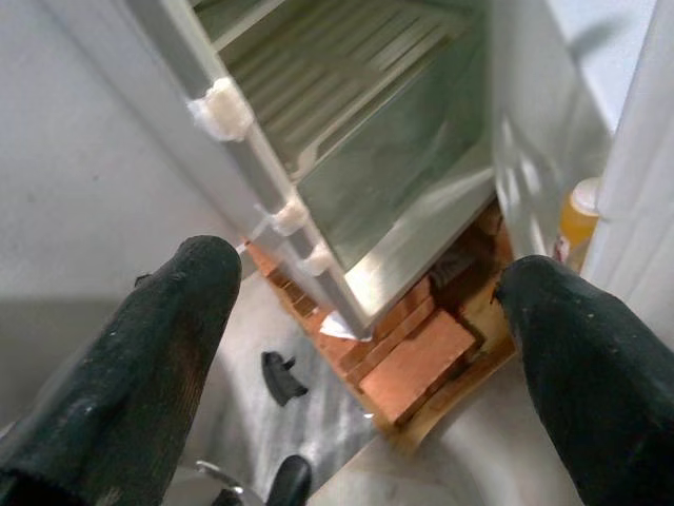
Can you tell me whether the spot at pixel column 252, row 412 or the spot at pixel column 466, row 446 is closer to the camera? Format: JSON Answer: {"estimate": "spot at pixel column 466, row 446"}
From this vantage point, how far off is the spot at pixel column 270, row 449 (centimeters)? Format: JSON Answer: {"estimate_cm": 82.7}
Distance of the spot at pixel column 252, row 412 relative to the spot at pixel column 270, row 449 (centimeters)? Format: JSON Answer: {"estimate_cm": 8.8}
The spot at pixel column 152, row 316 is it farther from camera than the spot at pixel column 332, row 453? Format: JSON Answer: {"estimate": false}
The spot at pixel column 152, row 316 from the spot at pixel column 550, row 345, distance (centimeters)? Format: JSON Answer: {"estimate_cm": 7.1}
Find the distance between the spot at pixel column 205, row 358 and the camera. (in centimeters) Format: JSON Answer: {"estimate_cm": 7.8}
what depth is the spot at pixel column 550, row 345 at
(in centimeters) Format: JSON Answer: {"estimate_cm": 7.9}
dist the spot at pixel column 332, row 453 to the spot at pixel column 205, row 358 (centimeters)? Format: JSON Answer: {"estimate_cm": 79.5}
